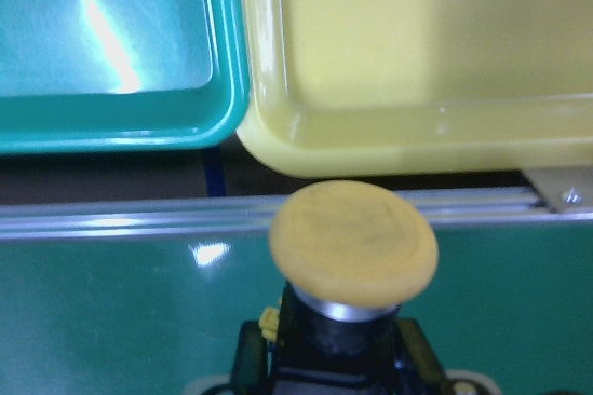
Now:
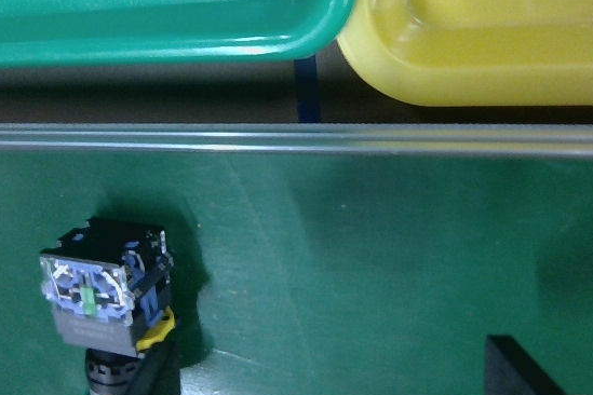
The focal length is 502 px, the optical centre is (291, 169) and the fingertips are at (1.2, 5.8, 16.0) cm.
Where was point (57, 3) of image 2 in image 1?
out of view
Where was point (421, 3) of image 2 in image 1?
[299, 98]
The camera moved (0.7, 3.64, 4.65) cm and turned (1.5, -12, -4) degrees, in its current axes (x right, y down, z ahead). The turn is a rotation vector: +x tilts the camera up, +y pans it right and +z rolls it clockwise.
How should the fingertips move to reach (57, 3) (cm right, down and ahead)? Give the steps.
Match in image 1: out of view, so can't triangulate
Depth by eye ~ 23.6 cm
Right of the camera = (x - centre x) * depth / focal length = (57 - 291) * 23.6 / 502 = -11.0 cm
Down from the camera = (y - centre y) * depth / focal length = (3 - 169) * 23.6 / 502 = -7.8 cm
Offset = (right, down, depth) - fingertips = (-11.0, -7.8, 23.6) - (1.2, 5.8, 16.0) = (-12.2, -13.6, 7.6) cm
If I closed now, would that point be between the fingertips? no
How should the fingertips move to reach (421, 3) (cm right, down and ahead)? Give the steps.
Match in image 1: (299, 98)
Lens distortion: small
Corrected for the turn = (299, 98) rotated by (-1.5, 12, 4) degrees = (410, 114)
Parallax in y = 114 - 3 = 111 px
Pixels from centre = 114 - 169 = -55 px
Depth = (focal length * move down - pixels from centre * move ahead) / parallax = (502 * 3.64 - (-55) * 4.65) / 111 = (1827.28 - (-255.75)) / 111 = 2083.03 / 111 = 18.8 cm
Right of the camera = (x - centre x) * depth / focal length = (421 - 291) * 18.8 / 502 = 4.9 cm
Down from the camera = (y - centre y) * depth / focal length = (3 - 169) * 18.8 / 502 = -6.2 cm
Offset = (right, down, depth) - fingertips = (4.9, -6.2, 18.8) - (1.2, 5.8, 16.0) = (3.7, -12.0, 2.8) cm
If I closed now, would that point be between the fingertips? no
